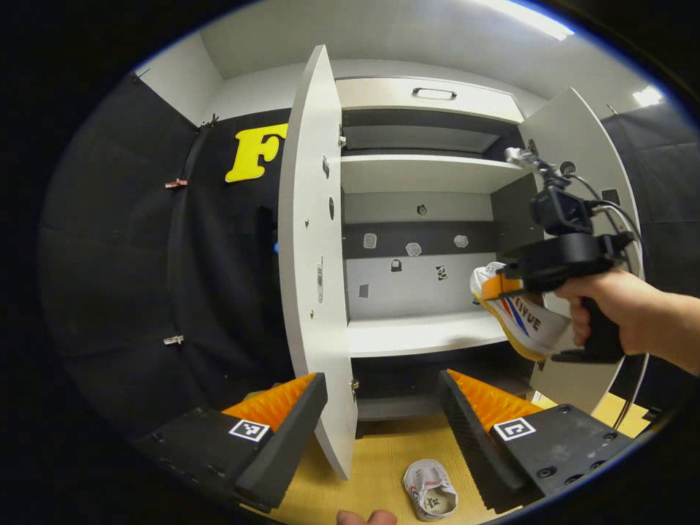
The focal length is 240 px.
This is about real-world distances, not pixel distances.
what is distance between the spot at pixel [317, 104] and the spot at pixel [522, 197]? 22.7 inches
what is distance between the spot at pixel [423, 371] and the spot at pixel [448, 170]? 25.2 inches
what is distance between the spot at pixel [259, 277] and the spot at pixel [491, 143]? 38.5 inches
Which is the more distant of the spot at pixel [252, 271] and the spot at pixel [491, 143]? The spot at pixel [252, 271]
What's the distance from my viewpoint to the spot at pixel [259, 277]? 32.1 inches
